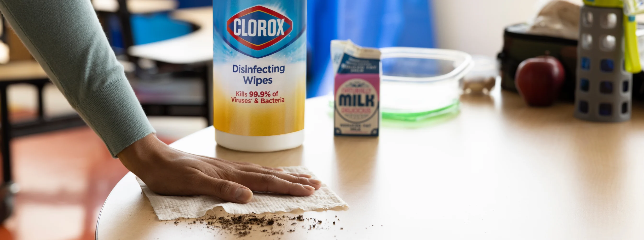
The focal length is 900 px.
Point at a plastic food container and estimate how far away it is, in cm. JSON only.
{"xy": [421, 82], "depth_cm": 110.8}
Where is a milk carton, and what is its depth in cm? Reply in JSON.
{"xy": [356, 89], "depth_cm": 101.5}
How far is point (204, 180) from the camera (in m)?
0.848
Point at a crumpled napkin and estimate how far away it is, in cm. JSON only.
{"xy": [235, 208], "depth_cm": 82.1}
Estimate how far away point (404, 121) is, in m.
1.113
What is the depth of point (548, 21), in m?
1.251
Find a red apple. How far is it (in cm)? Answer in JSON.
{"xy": [539, 80], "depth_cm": 116.9}
